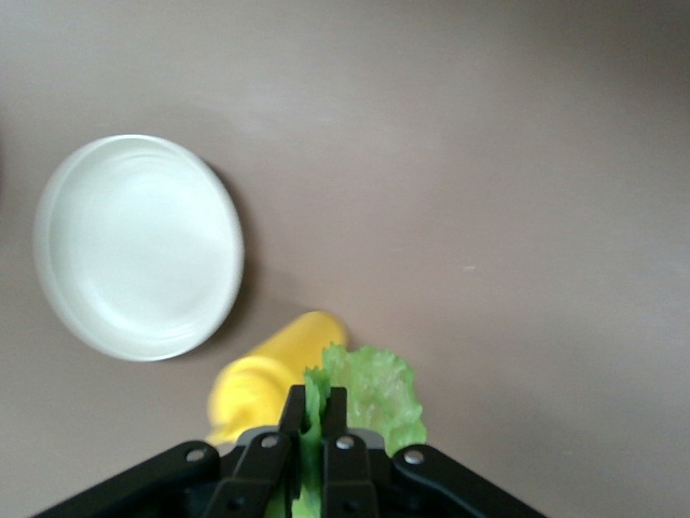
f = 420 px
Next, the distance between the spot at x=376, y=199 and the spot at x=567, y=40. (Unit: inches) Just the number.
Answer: 7.1
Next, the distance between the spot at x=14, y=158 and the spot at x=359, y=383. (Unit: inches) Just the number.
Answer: 16.8
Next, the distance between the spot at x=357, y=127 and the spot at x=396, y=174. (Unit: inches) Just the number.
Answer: 1.9
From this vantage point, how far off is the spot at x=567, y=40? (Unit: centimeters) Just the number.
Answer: 30.2
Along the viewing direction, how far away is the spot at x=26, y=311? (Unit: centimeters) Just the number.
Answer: 41.9
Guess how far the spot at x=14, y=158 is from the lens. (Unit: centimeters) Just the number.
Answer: 40.4
